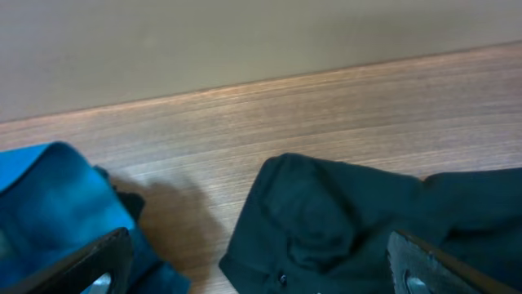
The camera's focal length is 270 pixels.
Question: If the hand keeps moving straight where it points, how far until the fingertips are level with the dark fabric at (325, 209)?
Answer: Close to 14.7 centimetres.

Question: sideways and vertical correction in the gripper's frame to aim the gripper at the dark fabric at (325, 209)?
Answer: You'd move 6.6 centimetres to the right and 10.6 centimetres down.

